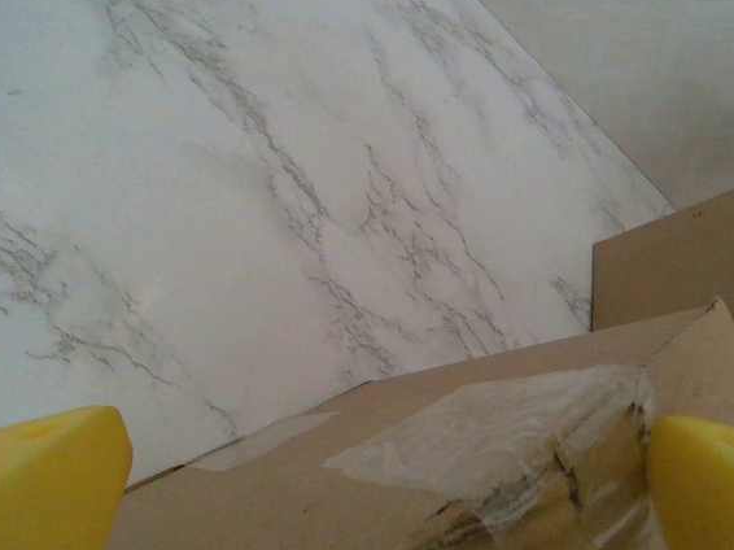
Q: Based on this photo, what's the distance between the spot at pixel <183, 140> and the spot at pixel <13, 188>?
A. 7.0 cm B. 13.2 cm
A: A
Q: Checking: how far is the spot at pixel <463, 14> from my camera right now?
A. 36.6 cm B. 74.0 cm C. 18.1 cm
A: A
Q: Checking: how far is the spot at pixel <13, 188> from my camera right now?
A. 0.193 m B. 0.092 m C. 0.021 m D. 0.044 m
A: A
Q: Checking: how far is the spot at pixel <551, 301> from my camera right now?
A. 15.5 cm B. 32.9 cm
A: B
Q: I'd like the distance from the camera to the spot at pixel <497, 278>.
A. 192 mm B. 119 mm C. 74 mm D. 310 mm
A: D
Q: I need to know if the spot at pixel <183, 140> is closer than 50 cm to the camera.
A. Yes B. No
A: A
